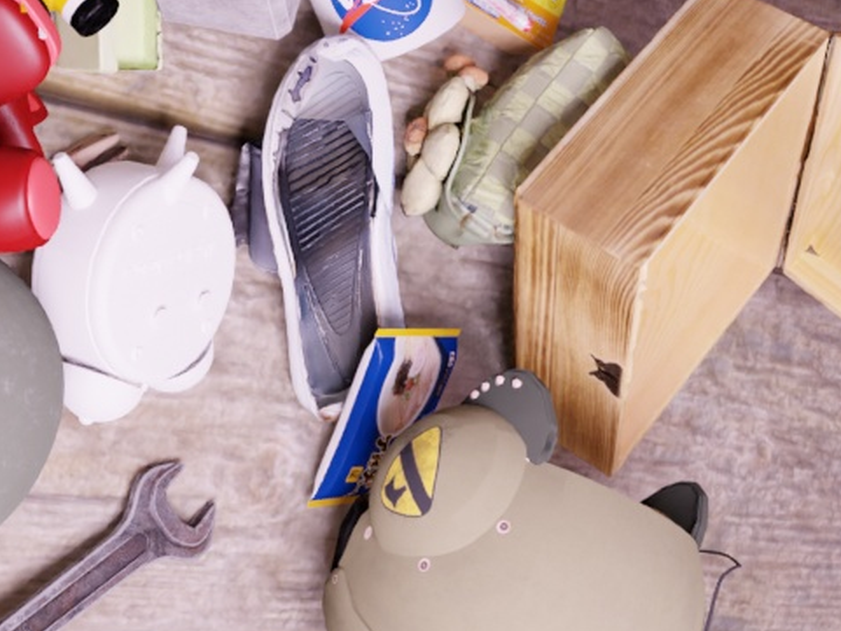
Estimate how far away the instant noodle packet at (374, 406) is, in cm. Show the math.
Opposite edges: (416, 328), (345, 505)
Real size ≈ 12.9 cm
Size in the image = sqrt((416 - 345)^2 + (505 - 328)^2) = 191 px
Focal length ≈ 1600 px
Depth = focal length * real size / size in the image = 1600 * 12.9 / 191 = 108.1 cm
